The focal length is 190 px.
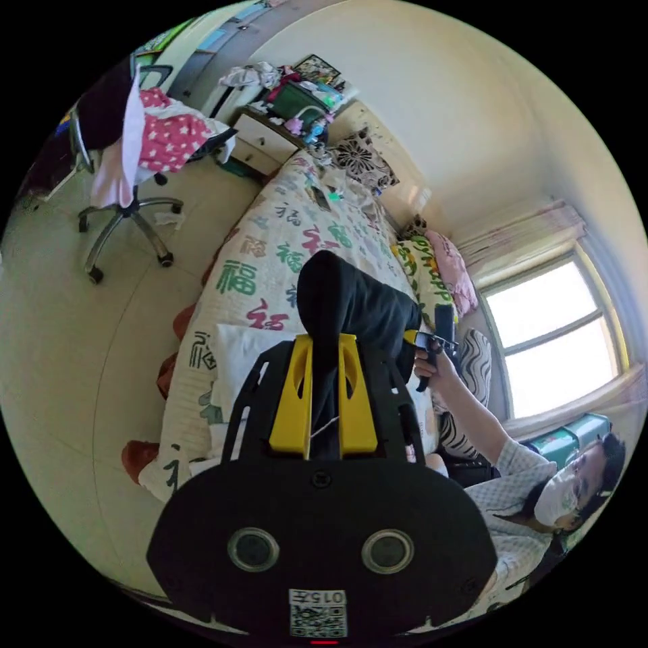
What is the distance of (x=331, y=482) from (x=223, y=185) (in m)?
1.551

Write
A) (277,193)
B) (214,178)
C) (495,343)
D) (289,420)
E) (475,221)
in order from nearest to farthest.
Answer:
1. (289,420)
2. (277,193)
3. (214,178)
4. (495,343)
5. (475,221)

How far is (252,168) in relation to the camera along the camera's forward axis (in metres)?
1.068

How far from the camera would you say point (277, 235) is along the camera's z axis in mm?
599

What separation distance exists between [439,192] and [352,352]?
2461mm

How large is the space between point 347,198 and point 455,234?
166.1cm

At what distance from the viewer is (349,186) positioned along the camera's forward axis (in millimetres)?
1183

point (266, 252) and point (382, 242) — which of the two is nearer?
point (266, 252)

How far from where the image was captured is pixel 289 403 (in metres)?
0.076

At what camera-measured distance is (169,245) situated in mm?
646

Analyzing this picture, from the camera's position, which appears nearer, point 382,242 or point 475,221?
point 382,242

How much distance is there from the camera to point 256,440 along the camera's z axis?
0.198 feet

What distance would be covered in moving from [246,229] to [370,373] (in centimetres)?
62.0

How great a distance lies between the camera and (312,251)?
673 mm

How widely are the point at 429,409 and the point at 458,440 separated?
317 mm

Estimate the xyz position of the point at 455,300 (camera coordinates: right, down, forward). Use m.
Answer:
(1.179, -0.275, 1.497)

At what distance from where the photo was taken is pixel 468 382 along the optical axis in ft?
3.744

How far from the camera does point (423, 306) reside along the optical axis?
4.744ft

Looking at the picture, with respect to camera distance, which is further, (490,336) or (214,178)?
(490,336)

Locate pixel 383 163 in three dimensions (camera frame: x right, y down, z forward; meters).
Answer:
(0.500, -1.484, 1.248)

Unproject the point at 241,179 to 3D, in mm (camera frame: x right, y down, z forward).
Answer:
(-647, -1132, 1074)

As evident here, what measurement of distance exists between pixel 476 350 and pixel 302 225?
1547 millimetres

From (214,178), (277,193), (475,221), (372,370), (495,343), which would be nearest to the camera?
(372,370)
